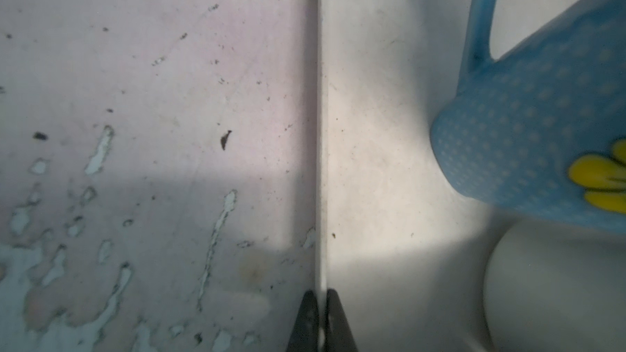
Tell me whether the light blue cup sits left of the fingers.
A. No B. Yes

A. No

Find the distance between the light blue cup and the camera.
A. 11.5 centimeters B. 7.0 centimeters

B. 7.0 centimeters

wrist view, how much up or down to line the jaws with the light blue cup?
A. down by 6.4 centimeters B. up by 6.4 centimeters

B. up by 6.4 centimeters

